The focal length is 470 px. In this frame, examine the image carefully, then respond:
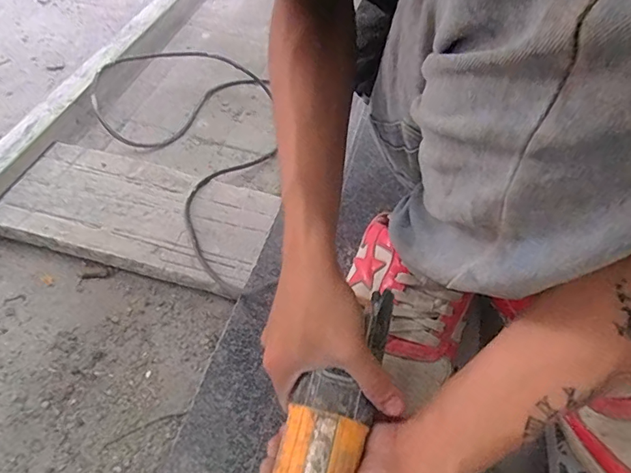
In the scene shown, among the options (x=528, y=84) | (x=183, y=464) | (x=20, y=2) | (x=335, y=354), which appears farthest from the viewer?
(x=20, y=2)

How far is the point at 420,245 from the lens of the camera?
0.352 metres

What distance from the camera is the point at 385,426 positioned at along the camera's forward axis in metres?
0.325

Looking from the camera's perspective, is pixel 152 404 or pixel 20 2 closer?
pixel 152 404

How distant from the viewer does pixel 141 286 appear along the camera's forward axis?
1.721ft

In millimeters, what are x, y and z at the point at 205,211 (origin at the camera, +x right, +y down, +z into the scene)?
(-135, -31, 563)

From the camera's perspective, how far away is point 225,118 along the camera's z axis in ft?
2.378

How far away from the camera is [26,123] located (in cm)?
58.4

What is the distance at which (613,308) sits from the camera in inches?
10.40

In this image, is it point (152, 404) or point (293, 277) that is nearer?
point (293, 277)

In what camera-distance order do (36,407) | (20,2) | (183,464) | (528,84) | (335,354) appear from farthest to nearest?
1. (20,2)
2. (36,407)
3. (183,464)
4. (335,354)
5. (528,84)

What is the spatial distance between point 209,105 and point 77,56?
27.0 cm

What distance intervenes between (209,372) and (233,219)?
203 millimetres

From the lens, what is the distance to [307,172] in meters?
0.335

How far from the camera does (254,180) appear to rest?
648 mm

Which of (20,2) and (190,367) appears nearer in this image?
(190,367)

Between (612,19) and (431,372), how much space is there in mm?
324

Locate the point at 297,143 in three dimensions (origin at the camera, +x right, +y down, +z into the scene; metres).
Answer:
(-0.013, -0.067, 0.339)

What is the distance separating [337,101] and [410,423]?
0.797 feet

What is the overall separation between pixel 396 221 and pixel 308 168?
0.114 meters

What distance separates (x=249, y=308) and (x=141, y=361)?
125mm

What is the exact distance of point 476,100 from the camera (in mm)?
177

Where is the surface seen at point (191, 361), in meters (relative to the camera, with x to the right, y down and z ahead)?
(-0.128, 0.128, 0.476)
